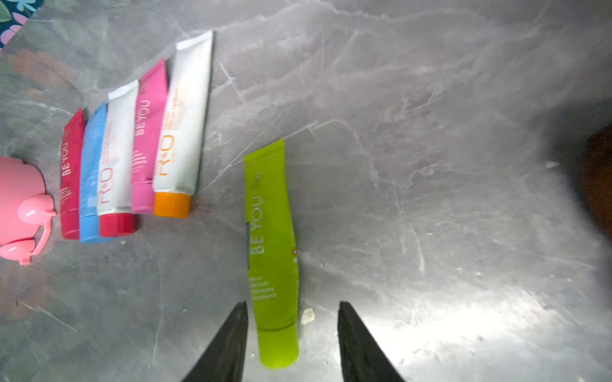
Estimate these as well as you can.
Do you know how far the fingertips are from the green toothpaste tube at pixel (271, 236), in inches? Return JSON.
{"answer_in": 2.5}
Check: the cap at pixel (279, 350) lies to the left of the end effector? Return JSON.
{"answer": true}
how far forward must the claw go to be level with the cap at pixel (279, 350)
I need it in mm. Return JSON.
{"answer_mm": 21}
